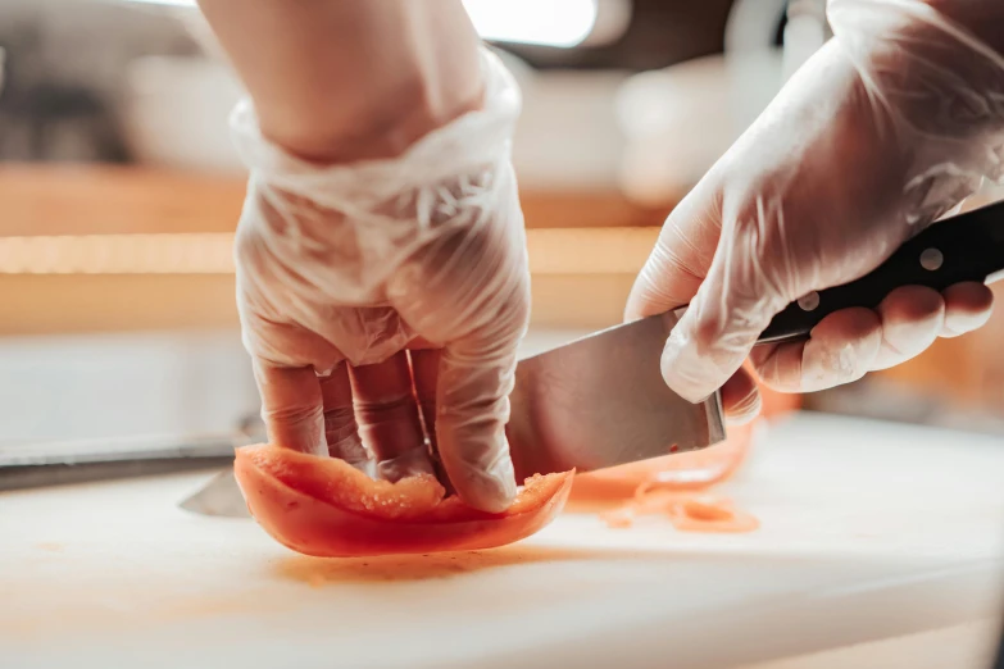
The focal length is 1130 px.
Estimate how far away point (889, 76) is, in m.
0.336
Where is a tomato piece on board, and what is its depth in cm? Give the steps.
Pixel: (380, 506)
Edges: (244, 496), (549, 522)
Apparent size = sqrt((549 - 244)^2 + (522 - 496)^2) = 306 px
Actual size: about 9.1 cm
Distance from the camera = focal length * actual size / apparent size = 1130 * 9.1 / 306 = 33.6 cm
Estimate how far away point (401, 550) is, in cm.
33.9
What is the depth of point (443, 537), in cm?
33.9
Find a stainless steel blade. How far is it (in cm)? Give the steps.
Pixel: (578, 410)
Edges: (182, 503), (717, 395)
Apparent size = sqrt((717 - 182)^2 + (503 - 395)^2) = 546 px
Actual size: about 18.8 cm
Distance from the camera = focal length * actual size / apparent size = 1130 * 18.8 / 546 = 38.9 cm
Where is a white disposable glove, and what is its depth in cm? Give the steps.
Pixel: (390, 297)
Edges: (394, 478), (482, 51)
Apparent size = sqrt((482 - 394)^2 + (478 - 51)^2) = 436 px
Actual size: about 12.5 cm
Distance from the camera = focal length * actual size / apparent size = 1130 * 12.5 / 436 = 32.4 cm
